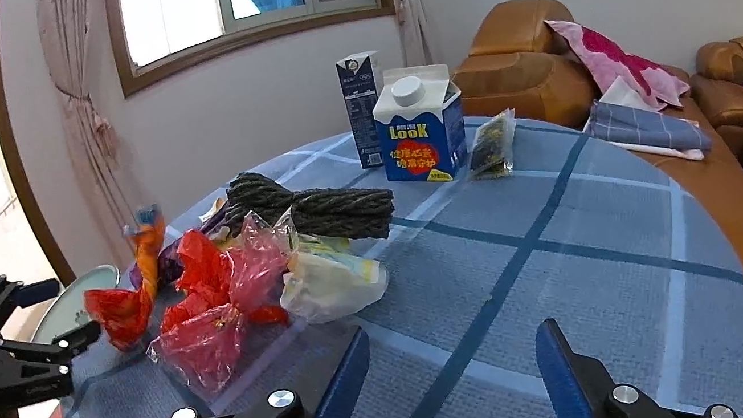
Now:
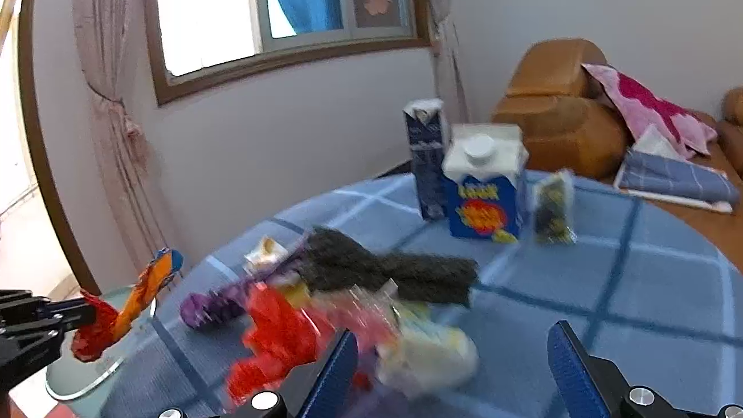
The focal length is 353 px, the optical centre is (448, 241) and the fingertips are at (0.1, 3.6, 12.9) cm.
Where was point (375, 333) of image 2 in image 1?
[278, 260]
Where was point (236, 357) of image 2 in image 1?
[171, 304]
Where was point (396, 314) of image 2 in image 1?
[293, 238]
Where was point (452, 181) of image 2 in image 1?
[382, 124]
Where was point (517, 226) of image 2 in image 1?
[451, 164]
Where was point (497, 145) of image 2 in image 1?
[425, 84]
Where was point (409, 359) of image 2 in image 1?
[310, 284]
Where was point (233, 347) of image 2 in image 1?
[171, 297]
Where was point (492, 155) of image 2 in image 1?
[418, 94]
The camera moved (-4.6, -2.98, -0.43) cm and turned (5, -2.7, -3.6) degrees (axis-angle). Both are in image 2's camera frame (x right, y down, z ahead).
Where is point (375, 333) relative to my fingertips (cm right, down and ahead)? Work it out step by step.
In image 1: (278, 260)
Lens distortion: too large to triangulate
Estimated depth ≈ 17.6 cm
Right of the camera ≈ -3.8 cm
Down from the camera ≈ 4.8 cm
Offset = (right, down, depth) − fingertips = (-3.8, 4.8, 17.6) − (0.1, 3.6, 12.9) = (-3.9, 1.2, 4.7) cm
Between the fingers? no
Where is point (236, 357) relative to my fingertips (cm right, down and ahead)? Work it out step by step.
In image 1: (171, 304)
Lens distortion: too large to triangulate
Estimated depth ≈ 23.9 cm
Right of the camera ≈ -17.3 cm
Down from the camera ≈ 9.5 cm
Offset = (right, down, depth) − fingertips = (-17.3, 9.5, 23.9) − (0.1, 3.6, 12.9) = (-17.4, 5.9, 11.0) cm
Between the fingers? no
